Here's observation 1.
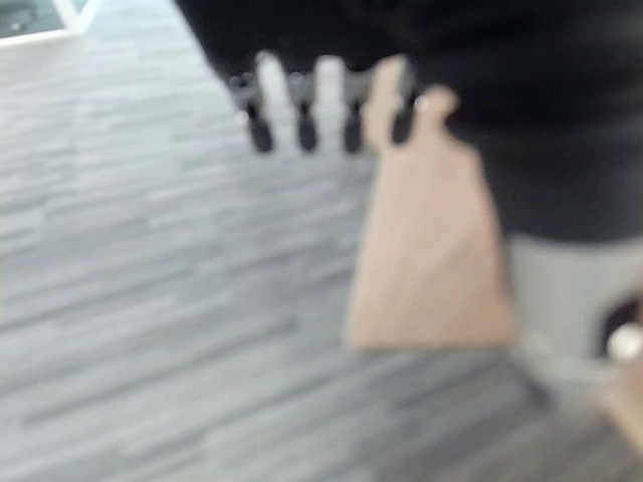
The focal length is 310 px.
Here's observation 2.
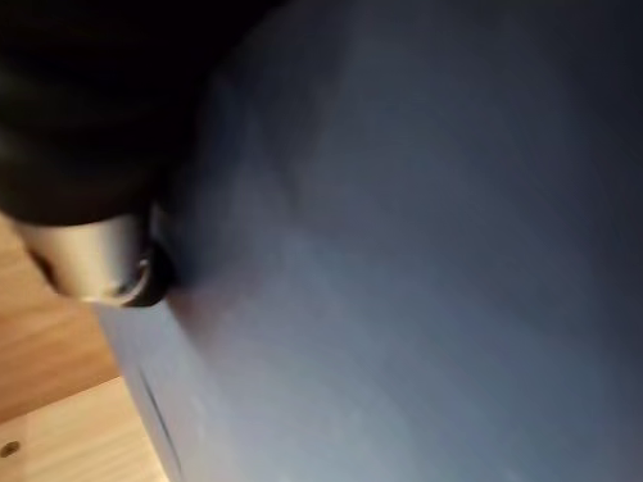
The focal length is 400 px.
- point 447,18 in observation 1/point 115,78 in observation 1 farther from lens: point 115,78 in observation 1
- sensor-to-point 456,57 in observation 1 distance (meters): 0.067
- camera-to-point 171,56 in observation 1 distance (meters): 1.162
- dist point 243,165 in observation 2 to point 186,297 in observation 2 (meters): 0.055
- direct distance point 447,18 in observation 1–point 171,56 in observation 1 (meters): 1.440
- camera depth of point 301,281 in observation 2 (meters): 0.067
